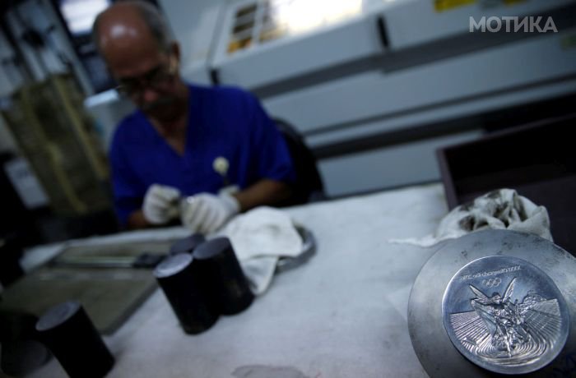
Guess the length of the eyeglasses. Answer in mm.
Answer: Roughly 148 mm.
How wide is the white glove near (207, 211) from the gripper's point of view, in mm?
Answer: Roughly 90 mm.
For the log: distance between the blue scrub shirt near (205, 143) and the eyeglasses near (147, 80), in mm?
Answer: Roughly 217 mm.
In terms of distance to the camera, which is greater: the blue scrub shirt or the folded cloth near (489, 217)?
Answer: The blue scrub shirt.
